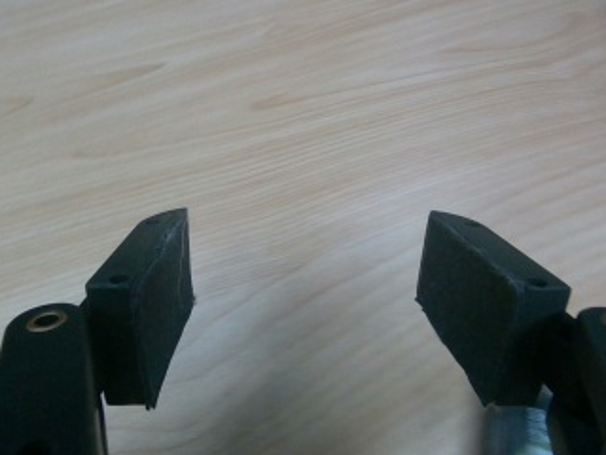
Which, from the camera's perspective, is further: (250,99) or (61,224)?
(250,99)

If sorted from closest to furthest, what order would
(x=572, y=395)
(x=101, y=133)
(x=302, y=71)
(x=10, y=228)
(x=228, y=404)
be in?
(x=572, y=395) → (x=228, y=404) → (x=10, y=228) → (x=101, y=133) → (x=302, y=71)

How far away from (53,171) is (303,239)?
4.79 inches

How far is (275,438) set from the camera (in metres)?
0.130

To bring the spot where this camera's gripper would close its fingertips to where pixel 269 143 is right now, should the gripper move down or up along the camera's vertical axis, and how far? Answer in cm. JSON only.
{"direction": "up", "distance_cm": 4.8}

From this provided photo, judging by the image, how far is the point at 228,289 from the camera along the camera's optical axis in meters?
0.156

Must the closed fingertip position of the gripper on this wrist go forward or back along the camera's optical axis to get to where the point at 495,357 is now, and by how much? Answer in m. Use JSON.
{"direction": "back", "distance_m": 0.033}

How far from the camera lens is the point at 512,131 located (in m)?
0.209

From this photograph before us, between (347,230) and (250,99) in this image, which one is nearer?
(347,230)

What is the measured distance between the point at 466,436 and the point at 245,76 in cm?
19.3

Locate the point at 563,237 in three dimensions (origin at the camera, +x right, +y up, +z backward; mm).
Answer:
(106, -4, -177)

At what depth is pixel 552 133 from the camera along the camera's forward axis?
0.684ft

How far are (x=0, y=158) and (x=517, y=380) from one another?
0.731 ft

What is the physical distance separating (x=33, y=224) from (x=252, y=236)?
0.095 meters

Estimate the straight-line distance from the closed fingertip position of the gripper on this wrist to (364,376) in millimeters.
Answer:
55

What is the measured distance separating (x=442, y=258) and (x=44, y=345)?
0.083m

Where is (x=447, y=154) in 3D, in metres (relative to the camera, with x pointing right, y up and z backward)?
(0.067, 0.034, -0.199)

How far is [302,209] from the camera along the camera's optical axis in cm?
17.8

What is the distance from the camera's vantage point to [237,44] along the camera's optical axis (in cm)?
23.9

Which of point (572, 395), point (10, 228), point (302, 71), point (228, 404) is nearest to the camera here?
point (572, 395)

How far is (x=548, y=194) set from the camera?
188 mm

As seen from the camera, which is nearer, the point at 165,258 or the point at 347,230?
the point at 165,258

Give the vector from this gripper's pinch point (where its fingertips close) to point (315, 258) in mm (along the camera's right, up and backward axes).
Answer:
(5, -5, -51)

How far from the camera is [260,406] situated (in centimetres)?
13.5

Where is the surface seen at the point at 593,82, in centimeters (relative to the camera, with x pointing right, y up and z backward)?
(15.4, 7.7, -23.1)

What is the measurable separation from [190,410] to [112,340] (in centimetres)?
7.6

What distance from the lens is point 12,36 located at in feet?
0.781
